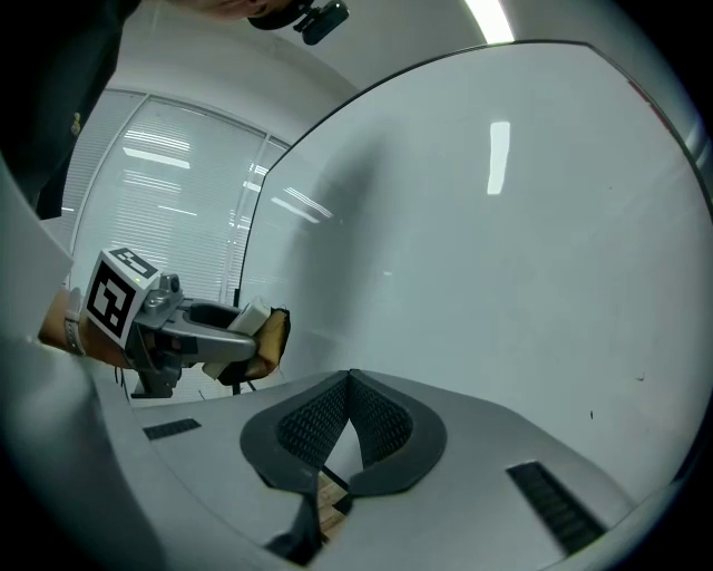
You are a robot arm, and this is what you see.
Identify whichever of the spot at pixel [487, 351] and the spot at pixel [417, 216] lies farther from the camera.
spot at pixel [417, 216]
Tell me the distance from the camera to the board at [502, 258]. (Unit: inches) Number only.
5.1
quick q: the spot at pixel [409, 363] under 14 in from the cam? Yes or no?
Yes
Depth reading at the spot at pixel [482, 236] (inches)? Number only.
5.7
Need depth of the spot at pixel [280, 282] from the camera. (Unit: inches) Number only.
16.4
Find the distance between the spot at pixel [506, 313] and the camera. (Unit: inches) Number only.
4.8
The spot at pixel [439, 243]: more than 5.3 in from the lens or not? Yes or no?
Yes
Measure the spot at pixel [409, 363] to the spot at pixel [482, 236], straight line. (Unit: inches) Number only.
6.2
